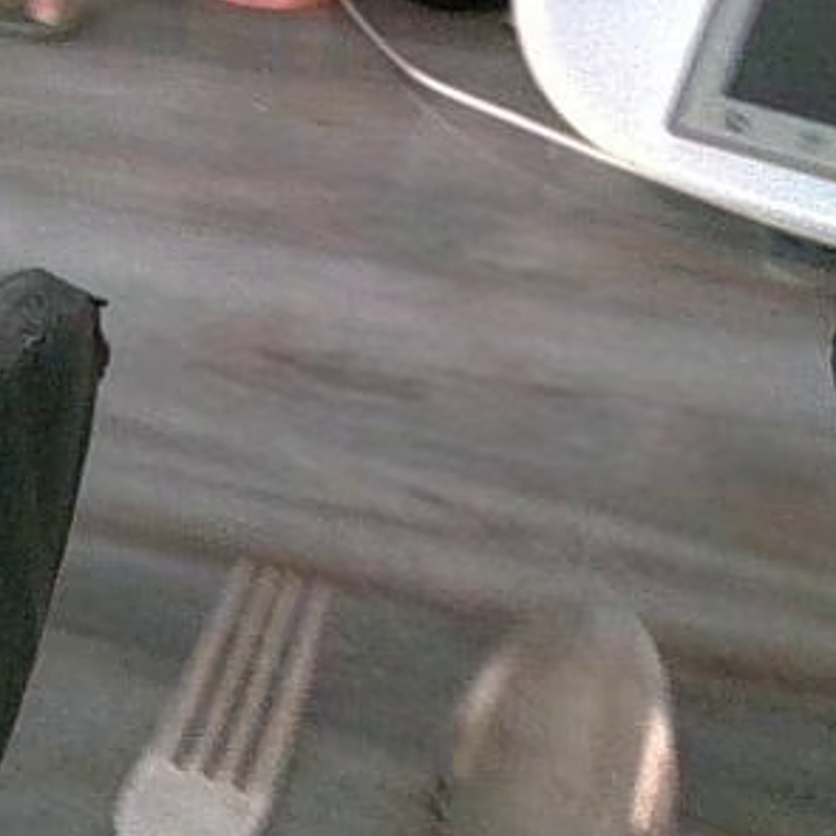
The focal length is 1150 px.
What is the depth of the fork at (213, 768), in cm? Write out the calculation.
Physical span ≈ 2.4 cm
Opposite edges: (152, 738), (273, 799)
Span in pixels = √((273 - 152)² + (799 - 738)²) = 136 px
Distance = focal length × physical span / span in pixels = 1150 × 2.4 / 136 = 20.3 cm
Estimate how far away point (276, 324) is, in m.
0.321
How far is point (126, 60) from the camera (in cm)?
47.9
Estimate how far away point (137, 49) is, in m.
0.493
